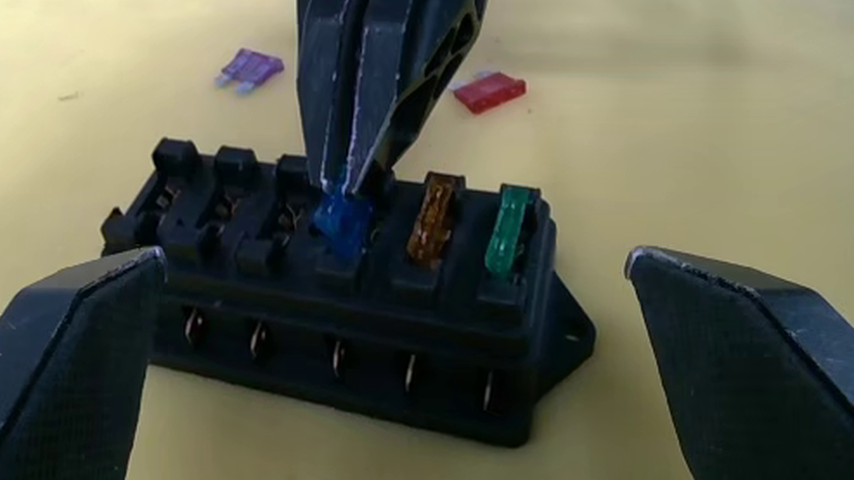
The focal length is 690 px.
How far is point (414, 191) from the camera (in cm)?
14.3
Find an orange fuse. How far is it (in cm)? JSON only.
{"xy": [433, 217], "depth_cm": 13.0}
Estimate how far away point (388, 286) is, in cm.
13.1
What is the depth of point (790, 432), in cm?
6.7
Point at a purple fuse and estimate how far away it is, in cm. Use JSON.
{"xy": [250, 66], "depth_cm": 25.0}
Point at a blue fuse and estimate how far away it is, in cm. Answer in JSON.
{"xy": [338, 224], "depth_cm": 13.3}
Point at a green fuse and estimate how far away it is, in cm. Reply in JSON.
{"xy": [511, 227], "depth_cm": 12.6}
